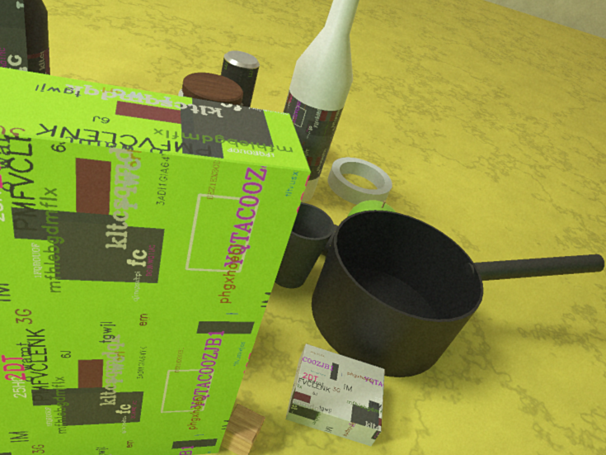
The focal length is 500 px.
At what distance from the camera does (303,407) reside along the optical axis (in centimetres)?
44.1

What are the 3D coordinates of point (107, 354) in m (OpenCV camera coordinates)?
(-0.119, 0.077, 0.306)

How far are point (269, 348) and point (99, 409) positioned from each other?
0.200m

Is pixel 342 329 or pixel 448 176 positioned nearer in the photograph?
pixel 342 329

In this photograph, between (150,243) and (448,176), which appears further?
(448,176)

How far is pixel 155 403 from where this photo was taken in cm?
35.0

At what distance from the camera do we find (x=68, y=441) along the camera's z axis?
1.179ft

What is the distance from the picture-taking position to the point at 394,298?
0.618 meters

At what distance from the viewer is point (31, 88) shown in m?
0.235

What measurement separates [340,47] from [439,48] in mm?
1150

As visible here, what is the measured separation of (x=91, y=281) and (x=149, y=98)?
10.0cm

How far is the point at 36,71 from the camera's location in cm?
55.7

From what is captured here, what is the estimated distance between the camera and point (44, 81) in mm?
243

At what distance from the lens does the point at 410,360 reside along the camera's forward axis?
509 millimetres

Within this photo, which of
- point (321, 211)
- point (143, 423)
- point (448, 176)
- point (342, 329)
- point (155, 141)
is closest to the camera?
point (155, 141)

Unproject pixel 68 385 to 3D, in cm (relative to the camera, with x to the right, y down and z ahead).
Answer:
(-14.8, 9.9, 31.8)

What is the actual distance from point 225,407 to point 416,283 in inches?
13.35
